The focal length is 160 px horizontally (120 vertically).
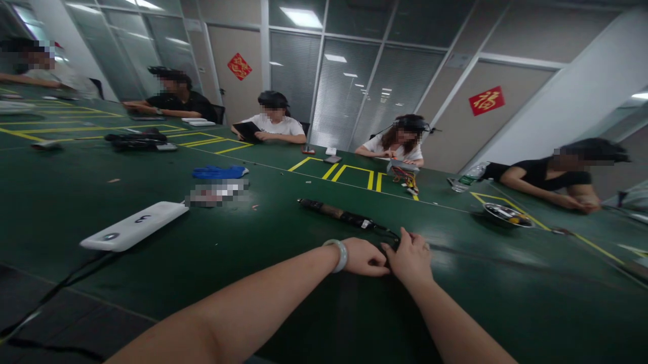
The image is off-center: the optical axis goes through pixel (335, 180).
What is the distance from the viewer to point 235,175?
602 mm

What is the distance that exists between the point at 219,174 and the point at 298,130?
86.7 cm

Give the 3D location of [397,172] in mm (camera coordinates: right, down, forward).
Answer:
(327, -56, 820)

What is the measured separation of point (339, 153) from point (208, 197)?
33.27 inches

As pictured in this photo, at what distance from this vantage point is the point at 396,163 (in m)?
0.938

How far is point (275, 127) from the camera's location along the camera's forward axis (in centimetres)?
130.7

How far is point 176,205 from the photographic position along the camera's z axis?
15.56 inches

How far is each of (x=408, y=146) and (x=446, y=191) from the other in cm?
54.5

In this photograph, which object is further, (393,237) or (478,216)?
(478,216)

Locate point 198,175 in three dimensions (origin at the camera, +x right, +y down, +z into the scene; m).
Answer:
(-0.503, -0.026, 0.573)

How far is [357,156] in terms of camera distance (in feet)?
3.813

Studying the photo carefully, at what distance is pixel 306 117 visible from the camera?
5.846m

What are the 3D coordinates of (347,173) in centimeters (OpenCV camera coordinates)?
(6.5, -5.5, 82.7)

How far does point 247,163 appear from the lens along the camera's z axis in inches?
29.48

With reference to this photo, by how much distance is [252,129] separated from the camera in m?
1.073

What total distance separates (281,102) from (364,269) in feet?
4.632

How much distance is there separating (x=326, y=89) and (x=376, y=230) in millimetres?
3280

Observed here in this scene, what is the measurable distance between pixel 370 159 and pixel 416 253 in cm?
94.4

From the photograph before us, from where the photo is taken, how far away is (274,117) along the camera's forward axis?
1207 millimetres
